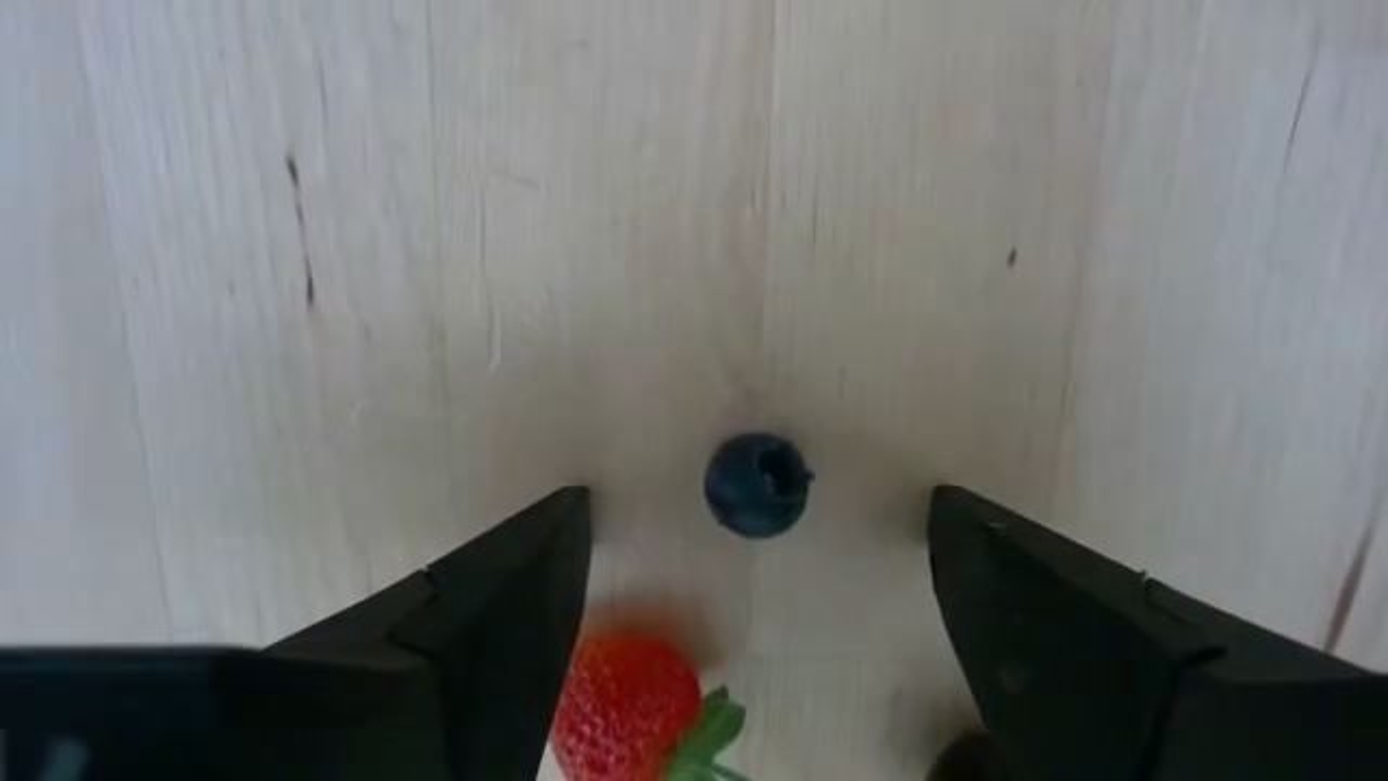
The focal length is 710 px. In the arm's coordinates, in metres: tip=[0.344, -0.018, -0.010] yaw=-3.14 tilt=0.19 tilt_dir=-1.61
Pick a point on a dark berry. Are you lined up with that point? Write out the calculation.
Dark berry: at (757, 482)
Going straight down, the gripper lands at: (765, 520)
Error right in the image ≈ -0.002 m
Error up in the image ≈ 0.008 m
Image right, in the arm's axes = (cos(yaw), sin(yaw)) = (cos(-3.14), sin(-3.14)) = (-1.000, -0.002)
Image up, in the arm's axes = (-sin(yaw), cos(yaw)) = (0.002, -1.000)
Move = error right × image right + error up × image up = -0.002 × (-1.000, -0.002) + 0.008 × (0.002, -1.000) = (0.002, -0.008) m
New position = tip + move = (0.344, -0.018) + (0.002, -0.008) = (0.346, -0.026) m
Distance to move = √(0.002² + (-0.008)²) = 0.008 m
Lined up (within 0.02 m)? 0.008 < 0.02, so yes
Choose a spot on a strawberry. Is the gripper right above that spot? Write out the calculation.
Strawberry: at (625, 710)
Going straight down, the gripper lands at: (765, 520)
Error right in the image ≈ -0.021 m
Error up in the image ≈ -0.025 m
Image right, in the arm's axes = (cos(yaw), sin(yaw)) = (cos(-3.14), sin(-3.14)) = (-1.000, -0.002)
Image up, in the arm's axes = (-sin(yaw), cos(yaw)) = (0.002, -1.000)
Move = error right × image right + error up × image up = -0.021 × (-1.000, -0.002) + (-0.025) × (0.002, -1.000) = (0.021, 0.025) m
New position = tip + move = (0.344, -0.018) + (0.021, 0.025) = (0.365, 0.007) m
Distance to move = √(0.021² + 0.025²) = 0.033 m
Lined up (within 0.02 m)? 0.033 ≥ 0.02, so no
